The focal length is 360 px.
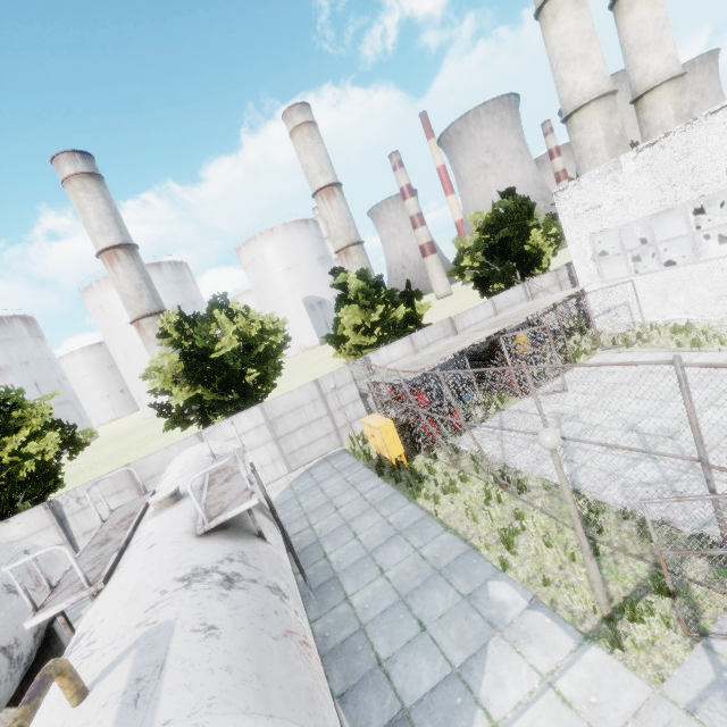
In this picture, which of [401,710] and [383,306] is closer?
[401,710]

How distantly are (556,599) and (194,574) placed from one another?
6.24 metres

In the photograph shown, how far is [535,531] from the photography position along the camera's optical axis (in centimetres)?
784

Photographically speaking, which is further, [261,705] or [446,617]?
[446,617]

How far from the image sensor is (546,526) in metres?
8.36

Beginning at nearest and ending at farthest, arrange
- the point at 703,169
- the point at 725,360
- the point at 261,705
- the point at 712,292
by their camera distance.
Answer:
the point at 261,705
the point at 725,360
the point at 703,169
the point at 712,292

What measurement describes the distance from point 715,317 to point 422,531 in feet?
50.3

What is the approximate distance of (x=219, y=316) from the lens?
19.1m

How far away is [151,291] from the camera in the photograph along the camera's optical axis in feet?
185

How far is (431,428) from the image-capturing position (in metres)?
11.9

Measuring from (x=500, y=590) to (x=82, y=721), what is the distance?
22.3 ft

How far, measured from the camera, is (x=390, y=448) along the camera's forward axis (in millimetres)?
13078

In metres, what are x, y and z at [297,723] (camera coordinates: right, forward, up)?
(-0.55, 3.00, -2.97)

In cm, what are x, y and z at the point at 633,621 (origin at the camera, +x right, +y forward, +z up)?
(426, 575, -409)

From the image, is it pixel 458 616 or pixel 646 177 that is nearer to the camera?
pixel 458 616

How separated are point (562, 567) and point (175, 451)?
15.1 metres

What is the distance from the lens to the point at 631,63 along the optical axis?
24188mm

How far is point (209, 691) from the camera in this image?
2955 millimetres

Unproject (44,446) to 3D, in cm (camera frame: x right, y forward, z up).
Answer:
(-1400, 1598, -367)

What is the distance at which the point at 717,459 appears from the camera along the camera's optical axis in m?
8.30

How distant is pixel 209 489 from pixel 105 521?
2732 mm

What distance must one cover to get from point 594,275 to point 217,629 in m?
21.4

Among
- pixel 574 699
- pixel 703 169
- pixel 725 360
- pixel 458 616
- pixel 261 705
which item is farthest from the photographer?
pixel 703 169
